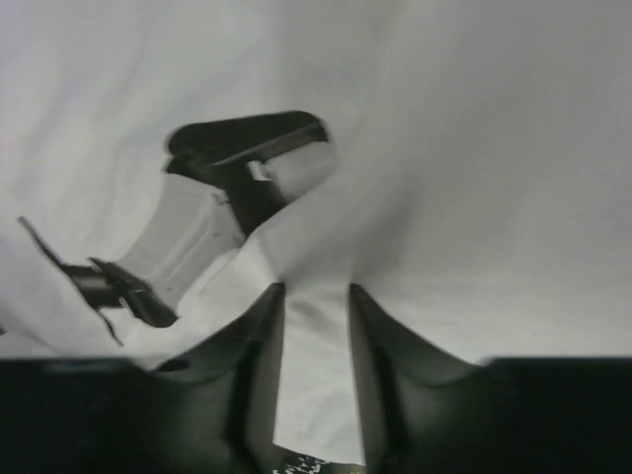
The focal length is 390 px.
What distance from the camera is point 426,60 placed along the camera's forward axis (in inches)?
4.36

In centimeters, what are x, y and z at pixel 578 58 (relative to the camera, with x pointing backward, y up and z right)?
(-9.7, 4.6, 6.6)

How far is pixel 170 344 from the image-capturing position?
0.889 ft

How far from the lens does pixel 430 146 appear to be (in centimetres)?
12.3

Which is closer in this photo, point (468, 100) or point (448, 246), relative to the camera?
point (468, 100)

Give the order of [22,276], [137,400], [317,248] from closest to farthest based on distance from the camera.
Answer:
[137,400], [317,248], [22,276]

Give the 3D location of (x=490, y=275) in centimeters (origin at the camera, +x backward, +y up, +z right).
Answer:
(-14.1, -1.2, 6.2)

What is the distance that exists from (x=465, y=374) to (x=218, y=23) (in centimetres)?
13.4

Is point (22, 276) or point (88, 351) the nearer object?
point (22, 276)

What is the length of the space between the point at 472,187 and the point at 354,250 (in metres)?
0.052

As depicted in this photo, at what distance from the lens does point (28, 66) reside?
6.92 inches

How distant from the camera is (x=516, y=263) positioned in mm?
135

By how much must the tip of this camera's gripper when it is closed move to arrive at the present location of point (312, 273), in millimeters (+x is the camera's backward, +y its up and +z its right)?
(-22, 5, -2)

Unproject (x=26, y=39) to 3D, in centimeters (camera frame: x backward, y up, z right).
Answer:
(-16.7, 8.8, -12.8)

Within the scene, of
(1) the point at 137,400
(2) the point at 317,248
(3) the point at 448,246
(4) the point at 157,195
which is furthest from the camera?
(4) the point at 157,195

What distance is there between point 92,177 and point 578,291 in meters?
0.225

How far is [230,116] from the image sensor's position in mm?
148

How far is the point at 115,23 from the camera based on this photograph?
14.5 centimetres

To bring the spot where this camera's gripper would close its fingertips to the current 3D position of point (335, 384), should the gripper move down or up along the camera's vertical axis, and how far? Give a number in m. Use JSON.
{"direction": "down", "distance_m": 0.061}

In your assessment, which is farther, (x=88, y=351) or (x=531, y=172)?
(x=88, y=351)

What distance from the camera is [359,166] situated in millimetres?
137

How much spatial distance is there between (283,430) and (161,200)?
183 mm

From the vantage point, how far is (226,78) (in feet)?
0.457

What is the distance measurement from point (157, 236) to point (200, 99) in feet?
0.285

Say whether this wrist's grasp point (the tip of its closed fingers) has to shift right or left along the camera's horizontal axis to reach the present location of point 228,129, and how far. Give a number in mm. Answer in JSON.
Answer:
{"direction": "left", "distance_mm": 34}

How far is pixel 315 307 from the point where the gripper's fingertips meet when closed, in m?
0.036

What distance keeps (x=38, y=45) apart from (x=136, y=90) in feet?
0.172
